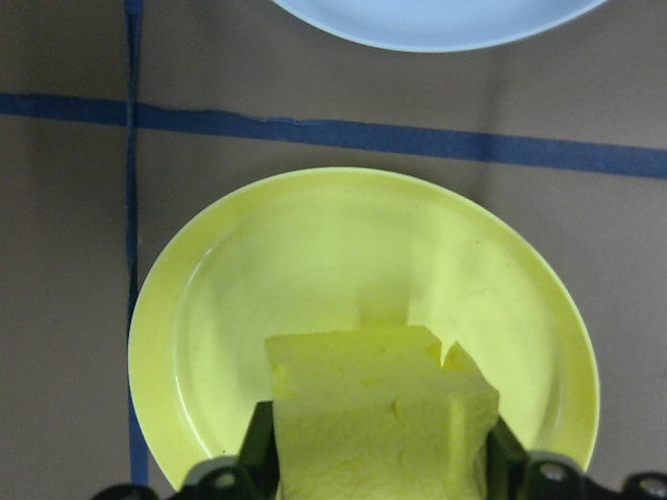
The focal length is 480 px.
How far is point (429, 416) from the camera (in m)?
0.134
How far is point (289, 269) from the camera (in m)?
0.206
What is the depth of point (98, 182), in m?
0.215
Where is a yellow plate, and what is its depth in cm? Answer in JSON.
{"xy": [339, 247], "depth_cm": 20.0}
